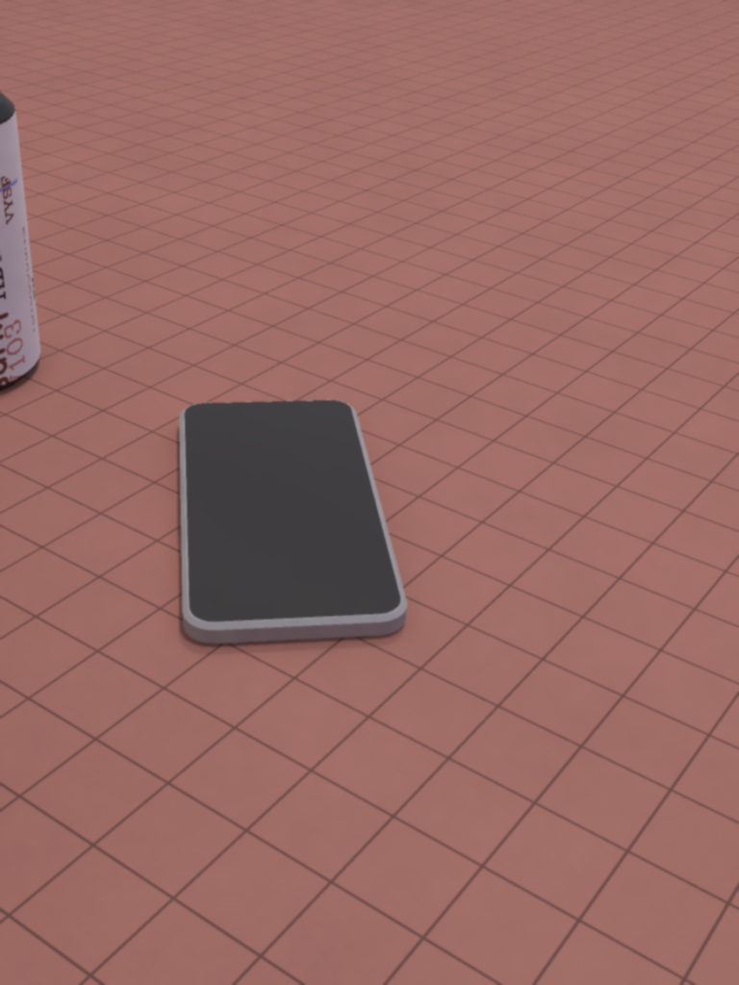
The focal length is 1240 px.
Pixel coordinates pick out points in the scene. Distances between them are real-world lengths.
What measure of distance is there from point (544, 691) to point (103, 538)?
0.514 feet

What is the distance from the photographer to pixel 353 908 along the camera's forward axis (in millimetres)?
292

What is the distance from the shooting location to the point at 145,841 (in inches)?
12.06

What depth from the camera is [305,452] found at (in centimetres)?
45.5

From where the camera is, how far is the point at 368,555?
401mm

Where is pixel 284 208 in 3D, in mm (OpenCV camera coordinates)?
(-48, -161, 702)

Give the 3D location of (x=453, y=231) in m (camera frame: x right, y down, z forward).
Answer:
(0.046, -0.144, 0.683)

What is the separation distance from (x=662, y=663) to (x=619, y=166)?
50.2 cm

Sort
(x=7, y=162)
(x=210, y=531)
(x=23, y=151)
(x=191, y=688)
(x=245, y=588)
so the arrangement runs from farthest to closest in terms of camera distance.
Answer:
1. (x=23, y=151)
2. (x=7, y=162)
3. (x=210, y=531)
4. (x=245, y=588)
5. (x=191, y=688)

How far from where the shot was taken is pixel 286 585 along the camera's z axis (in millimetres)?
385

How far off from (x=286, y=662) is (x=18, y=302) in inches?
8.23

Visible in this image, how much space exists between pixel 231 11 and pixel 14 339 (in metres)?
0.766

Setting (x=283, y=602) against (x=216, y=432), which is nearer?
(x=283, y=602)

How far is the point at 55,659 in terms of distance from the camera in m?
0.363

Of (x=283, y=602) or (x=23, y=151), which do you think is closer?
(x=283, y=602)

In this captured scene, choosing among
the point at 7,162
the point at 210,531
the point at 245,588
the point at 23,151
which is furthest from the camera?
the point at 23,151

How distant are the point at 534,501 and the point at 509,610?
0.220 ft

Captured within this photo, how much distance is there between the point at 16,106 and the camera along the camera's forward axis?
0.852 meters

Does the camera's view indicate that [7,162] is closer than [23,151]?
Yes

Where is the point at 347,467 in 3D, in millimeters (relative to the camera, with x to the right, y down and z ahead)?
(-8, -9, 447)

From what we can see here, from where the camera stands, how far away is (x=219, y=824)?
312 mm

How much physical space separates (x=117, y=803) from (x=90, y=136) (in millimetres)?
587

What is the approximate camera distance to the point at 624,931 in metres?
0.290
